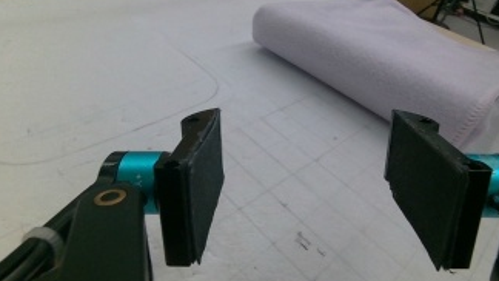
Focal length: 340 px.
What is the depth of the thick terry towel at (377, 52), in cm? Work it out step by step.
Actual span ≈ 18.0 cm
Endpoints: (266, 5), (492, 101)
Span in pixels = √((492 − 266)² + (101 − 5)²) = 246 px
Distance from the camera = focal length × actual span ÷ span in pixels = 340 × 18.0 ÷ 246 = 24.9 cm
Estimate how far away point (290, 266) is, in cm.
14.5
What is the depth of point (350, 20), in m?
0.301
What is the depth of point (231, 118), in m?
0.219
